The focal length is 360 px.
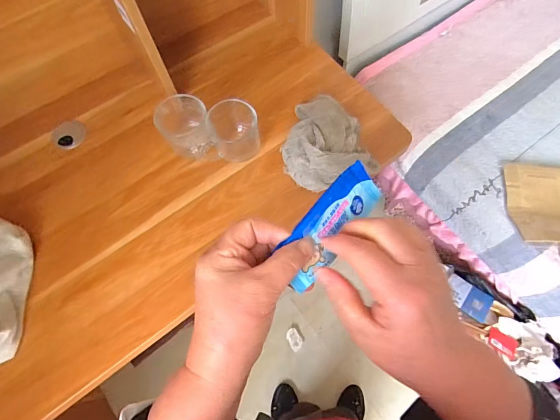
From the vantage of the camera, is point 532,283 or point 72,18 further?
point 532,283

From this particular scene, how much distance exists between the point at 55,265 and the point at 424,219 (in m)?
1.017

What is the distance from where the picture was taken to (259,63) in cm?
74.5

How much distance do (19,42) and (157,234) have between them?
0.379 m

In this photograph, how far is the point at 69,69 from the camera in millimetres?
711

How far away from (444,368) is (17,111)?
81.3 cm

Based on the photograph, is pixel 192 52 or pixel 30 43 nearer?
pixel 30 43

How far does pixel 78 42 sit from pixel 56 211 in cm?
30.4

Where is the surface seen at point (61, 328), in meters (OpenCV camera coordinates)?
(-0.315, 0.172, 0.554)

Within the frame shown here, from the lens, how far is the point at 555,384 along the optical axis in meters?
0.925

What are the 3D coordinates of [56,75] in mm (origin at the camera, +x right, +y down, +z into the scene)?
(-410, -249, 706)

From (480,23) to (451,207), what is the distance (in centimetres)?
69.3

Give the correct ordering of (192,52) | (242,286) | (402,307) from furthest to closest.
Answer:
(192,52) > (242,286) > (402,307)

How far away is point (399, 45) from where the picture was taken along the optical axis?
114.9 cm

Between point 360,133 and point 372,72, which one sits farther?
point 372,72

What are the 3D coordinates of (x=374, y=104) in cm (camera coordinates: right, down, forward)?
(18.2, -20.2, 67.2)

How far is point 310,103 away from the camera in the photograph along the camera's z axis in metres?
0.659

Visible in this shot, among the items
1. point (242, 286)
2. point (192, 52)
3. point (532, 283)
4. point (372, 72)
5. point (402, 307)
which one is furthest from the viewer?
point (372, 72)

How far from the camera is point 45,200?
638mm

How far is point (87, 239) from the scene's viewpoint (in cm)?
60.2

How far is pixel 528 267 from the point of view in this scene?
3.083 feet

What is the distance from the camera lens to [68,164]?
665 millimetres

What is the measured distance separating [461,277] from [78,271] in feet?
3.429
